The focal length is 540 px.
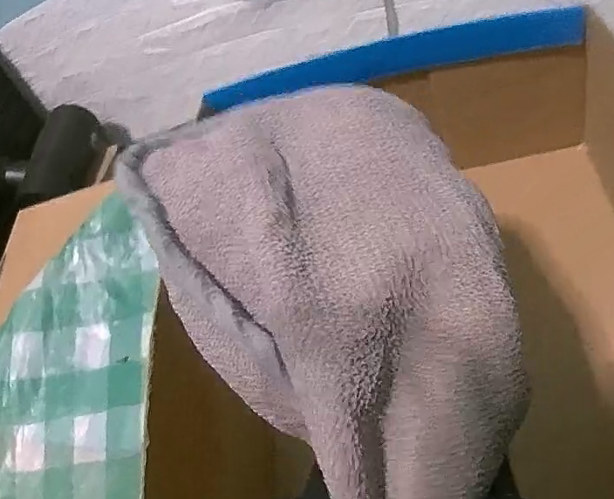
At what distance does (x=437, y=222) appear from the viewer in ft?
0.39

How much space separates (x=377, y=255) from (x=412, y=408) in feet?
0.11

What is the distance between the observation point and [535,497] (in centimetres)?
21.6

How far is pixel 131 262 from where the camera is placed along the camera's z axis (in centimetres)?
39.3

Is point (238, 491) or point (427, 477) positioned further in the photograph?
point (238, 491)

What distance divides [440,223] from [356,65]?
193 millimetres

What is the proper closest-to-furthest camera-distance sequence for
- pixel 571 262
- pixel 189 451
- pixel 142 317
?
pixel 189 451 → pixel 571 262 → pixel 142 317

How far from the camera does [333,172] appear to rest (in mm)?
134

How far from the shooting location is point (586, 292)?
0.27 metres

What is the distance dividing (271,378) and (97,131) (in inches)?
39.25

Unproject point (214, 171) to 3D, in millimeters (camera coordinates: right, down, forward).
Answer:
(-25, -21, 142)

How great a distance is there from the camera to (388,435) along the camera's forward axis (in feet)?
0.31

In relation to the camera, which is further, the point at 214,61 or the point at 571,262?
the point at 214,61

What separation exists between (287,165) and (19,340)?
335 mm

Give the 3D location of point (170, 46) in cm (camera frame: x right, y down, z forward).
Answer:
(-25.8, -36.9, 90.7)

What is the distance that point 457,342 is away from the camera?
0.10 m

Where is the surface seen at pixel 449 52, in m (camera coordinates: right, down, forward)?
(0.073, -0.109, 0.272)

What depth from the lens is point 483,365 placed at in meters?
0.10

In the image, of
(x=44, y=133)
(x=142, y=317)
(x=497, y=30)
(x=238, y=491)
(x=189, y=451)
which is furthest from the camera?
(x=44, y=133)

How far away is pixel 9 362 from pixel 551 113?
0.42 m

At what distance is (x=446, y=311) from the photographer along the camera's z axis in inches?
4.17

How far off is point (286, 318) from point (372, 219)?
31 mm

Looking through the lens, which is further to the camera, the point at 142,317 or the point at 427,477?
the point at 142,317
